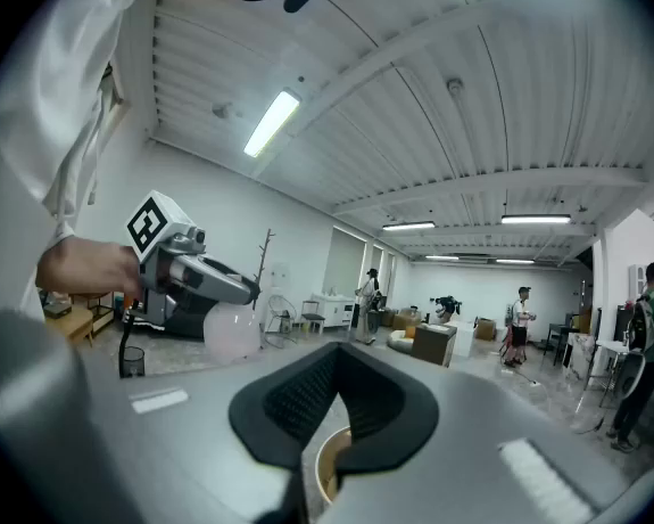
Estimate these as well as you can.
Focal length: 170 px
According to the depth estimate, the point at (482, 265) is 4.33 m from the camera.
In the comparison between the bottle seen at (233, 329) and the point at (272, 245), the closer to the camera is the bottle seen at (233, 329).
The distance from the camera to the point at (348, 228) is 4.65 m.
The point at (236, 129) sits 1.89 m from the camera.
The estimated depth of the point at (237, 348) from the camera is 0.19 m.
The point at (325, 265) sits 4.20 m from the camera.
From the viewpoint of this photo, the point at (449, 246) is 4.77 m away.
